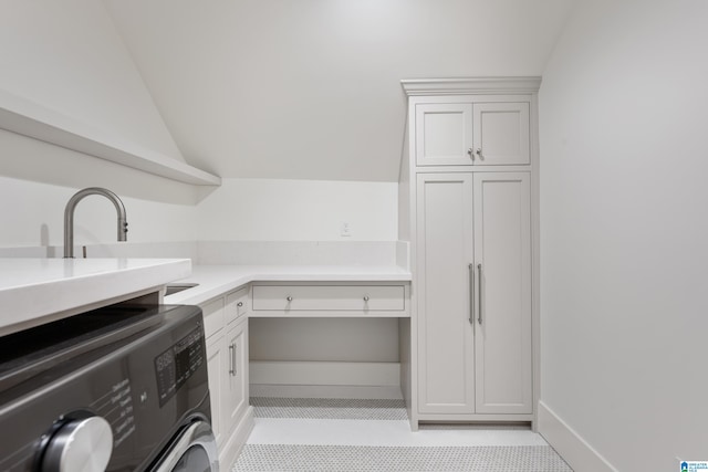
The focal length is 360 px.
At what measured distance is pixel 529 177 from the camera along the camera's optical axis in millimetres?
2051

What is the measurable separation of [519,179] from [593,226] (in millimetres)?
539

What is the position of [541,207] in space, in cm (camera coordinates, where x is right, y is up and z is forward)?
(104, 16, 203)

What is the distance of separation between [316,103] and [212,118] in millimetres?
671

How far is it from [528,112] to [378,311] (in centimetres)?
141

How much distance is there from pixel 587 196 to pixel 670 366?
0.74m

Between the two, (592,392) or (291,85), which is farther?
(291,85)

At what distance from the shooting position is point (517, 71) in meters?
2.02

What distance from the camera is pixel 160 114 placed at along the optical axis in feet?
7.41

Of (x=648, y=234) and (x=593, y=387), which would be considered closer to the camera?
(x=648, y=234)

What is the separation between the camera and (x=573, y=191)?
1.74 metres

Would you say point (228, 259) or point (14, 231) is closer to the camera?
point (14, 231)

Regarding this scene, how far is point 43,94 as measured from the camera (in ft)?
4.67

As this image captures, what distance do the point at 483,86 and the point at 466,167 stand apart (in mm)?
460

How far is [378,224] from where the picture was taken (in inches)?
104

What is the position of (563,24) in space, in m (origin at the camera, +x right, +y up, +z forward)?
(1.06, 1.07, 1.84)

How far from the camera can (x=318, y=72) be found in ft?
6.85

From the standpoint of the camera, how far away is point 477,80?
6.65 ft

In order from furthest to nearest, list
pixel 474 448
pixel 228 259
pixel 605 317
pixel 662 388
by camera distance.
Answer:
pixel 228 259 > pixel 474 448 > pixel 605 317 > pixel 662 388

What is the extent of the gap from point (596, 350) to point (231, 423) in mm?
1724

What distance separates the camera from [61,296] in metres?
0.49

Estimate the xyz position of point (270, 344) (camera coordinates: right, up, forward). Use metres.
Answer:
(-0.61, -0.79, 2.66)

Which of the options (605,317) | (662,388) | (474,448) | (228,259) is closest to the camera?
(662,388)
